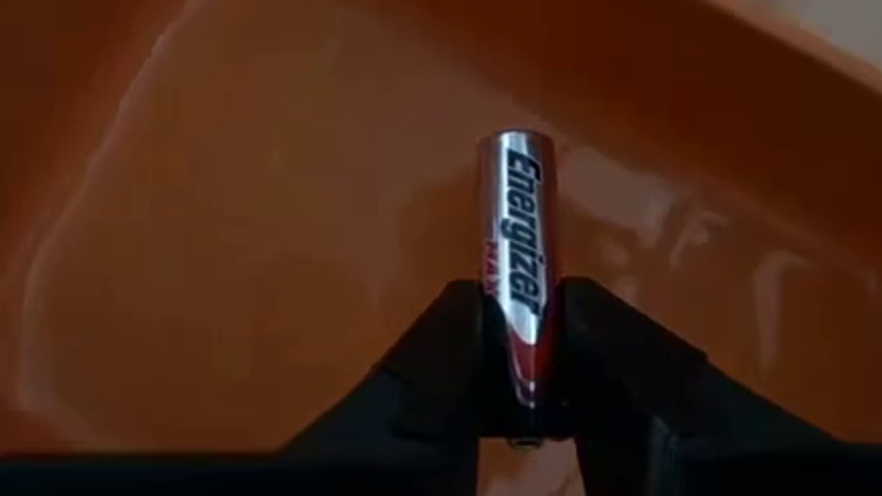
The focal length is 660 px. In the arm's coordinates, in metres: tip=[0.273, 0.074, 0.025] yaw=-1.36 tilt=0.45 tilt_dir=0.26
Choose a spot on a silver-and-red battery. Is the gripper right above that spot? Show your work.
Silver-and-red battery: at (516, 152)
Spot straight below the gripper: (507, 313)
Gap right in the image ≈ 0.002 m
Gap up in the image ≈ 0.026 m
Image right, in the arm's axes = (cos(yaw), sin(yaw)) = (cos(-1.36), sin(-1.36)) = (0.209, -0.978)
Image up, in the arm's axes = (-sin(yaw), cos(yaw)) = (0.978, 0.209)
Move = gap right × image right + gap up × image up = 0.002 × (0.209, -0.978) + 0.026 × (0.978, 0.209) = (0.026, 0.003) m
Goal = tip + move = (0.273, 0.074) + (0.026, 0.003) = (0.299, 0.077) m
Length of the move = √(0.026² + 0.003²) = 0.026 m
Lined up (within 0.02 m)? 0.026 ≥ 0.02, so no
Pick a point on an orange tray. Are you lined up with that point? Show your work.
Orange tray: at (197, 33)
Spot straight below the gripper: (507, 313)
Gap right in the image ≈ -0.065 m
Gap up in the image ≈ 0.058 m
Image right, in the arm's axes = (cos(yaw), sin(yaw)) = (cos(-1.36), sin(-1.36)) = (0.209, -0.978)
Image up, in the arm's axes = (-sin(yaw), cos(yaw)) = (0.978, 0.209)
Move = gap right × image right + gap up × image up = -0.065 × (0.209, -0.978) + 0.058 × (0.978, 0.209) = (0.043, 0.076) m
Goal = tip + move = (0.273, 0.074) + (0.043, 0.076) = (0.316, 0.150) m
Length of the move = √(0.043² + 0.076²) = 0.087 m
Lined up (within 0.02 m)? 0.087 ≥ 0.02, so no
